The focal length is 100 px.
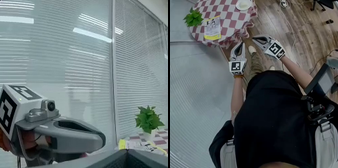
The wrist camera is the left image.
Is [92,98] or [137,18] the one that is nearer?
[92,98]

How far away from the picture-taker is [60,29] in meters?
0.77

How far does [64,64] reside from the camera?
29.30 inches

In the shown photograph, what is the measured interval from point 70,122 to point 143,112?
0.57 metres

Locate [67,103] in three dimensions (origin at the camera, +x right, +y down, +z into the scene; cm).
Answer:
(-11.0, 12.2, 70.9)

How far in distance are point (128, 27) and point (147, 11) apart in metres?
0.68

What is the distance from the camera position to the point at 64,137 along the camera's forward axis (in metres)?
0.15

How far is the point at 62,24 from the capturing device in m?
0.78

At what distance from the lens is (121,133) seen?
79.0cm

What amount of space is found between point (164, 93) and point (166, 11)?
1.93 m

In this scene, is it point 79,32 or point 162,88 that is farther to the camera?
point 162,88

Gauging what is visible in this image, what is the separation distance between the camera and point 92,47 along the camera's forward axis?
33.03 inches

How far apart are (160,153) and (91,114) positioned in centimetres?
53.0

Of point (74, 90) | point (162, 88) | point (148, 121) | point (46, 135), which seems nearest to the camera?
point (46, 135)

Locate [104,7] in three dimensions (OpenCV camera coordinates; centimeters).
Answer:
(13.9, -76.2, 95.0)

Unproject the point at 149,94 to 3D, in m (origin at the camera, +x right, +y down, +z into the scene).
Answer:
(0.730, 0.110, 1.005)

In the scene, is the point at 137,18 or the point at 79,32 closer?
the point at 79,32

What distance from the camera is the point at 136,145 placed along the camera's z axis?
20.68 inches

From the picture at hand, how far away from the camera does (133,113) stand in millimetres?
874

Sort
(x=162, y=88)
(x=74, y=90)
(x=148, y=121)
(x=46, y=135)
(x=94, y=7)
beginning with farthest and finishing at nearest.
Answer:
(x=162, y=88) > (x=94, y=7) > (x=74, y=90) > (x=148, y=121) > (x=46, y=135)

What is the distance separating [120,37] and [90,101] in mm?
689

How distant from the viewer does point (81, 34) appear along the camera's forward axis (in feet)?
2.70

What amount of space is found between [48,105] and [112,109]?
677 mm
